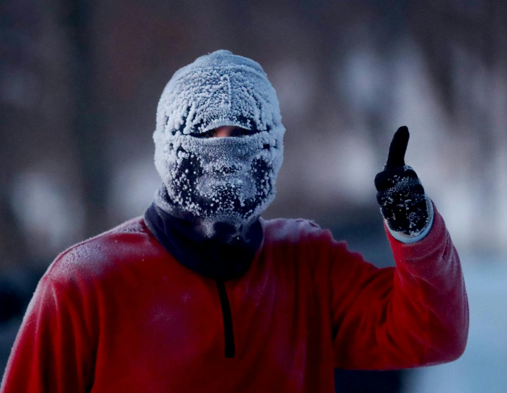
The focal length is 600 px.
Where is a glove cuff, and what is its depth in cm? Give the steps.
Pixel: (417, 234)
Opposite edges: (398, 240), (432, 212)
Span in the image = √((432 - 398)² + (240 - 212)²) = 44 px
Physical span ≈ 7.0 cm
Distance from the camera = focal length × physical span / span in the image = 600 × 7.0 / 44 = 95.5 cm
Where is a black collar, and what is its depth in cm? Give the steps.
Pixel: (204, 250)
Opposite edges: (146, 226), (251, 261)
Span in the image = √((251 - 146)² + (261 - 226)²) = 111 px
Physical span ≈ 20.0 cm
Distance from the camera = focal length × physical span / span in the image = 600 × 20.0 / 111 = 108.1 cm
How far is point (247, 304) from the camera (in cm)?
107.4
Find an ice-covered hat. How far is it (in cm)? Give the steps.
Pixel: (218, 159)
Opposite edges: (215, 221), (221, 50)
Span in the image = √((221 - 215)² + (221 - 50)²) = 171 px
Physical span ≈ 30.7 cm
Distance from the camera = focal length × physical span / span in the image = 600 × 30.7 / 171 = 107.7 cm
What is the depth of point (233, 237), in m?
1.086
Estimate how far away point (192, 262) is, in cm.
105.4
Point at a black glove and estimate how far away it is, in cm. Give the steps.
Pixel: (401, 190)
Opposite edges: (396, 130), (407, 234)
Span in the image = √((407 - 396)² + (234 - 130)²) = 105 px
Physical span ≈ 16.5 cm
Distance from the camera = focal length × physical span / span in the image = 600 × 16.5 / 105 = 94.3 cm
